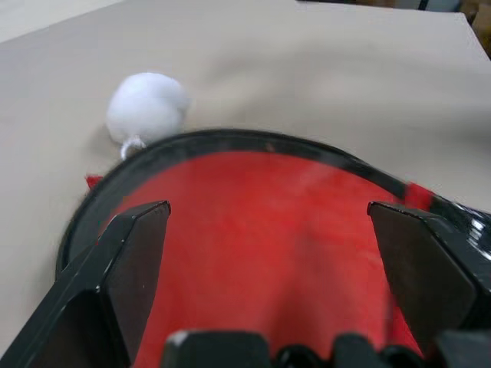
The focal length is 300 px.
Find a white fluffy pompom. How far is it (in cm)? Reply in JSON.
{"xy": [149, 105], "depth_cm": 21.6}
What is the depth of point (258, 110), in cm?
27.2
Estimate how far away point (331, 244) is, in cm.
15.5
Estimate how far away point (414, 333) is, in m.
0.076
